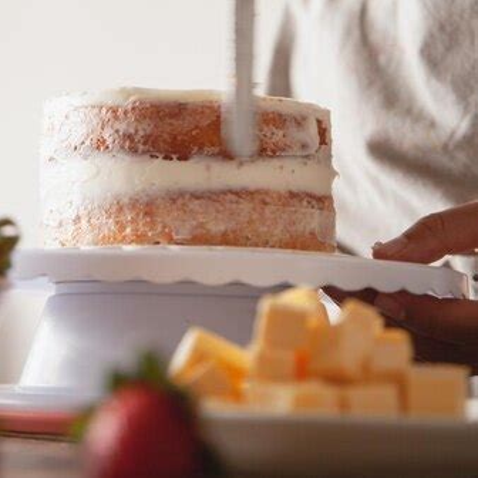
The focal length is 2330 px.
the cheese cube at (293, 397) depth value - 33.6 inches
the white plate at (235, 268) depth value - 44.0 inches
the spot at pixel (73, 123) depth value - 50.0 inches
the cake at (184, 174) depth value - 49.3 inches
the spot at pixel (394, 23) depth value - 63.1 inches
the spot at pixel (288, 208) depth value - 50.1 inches
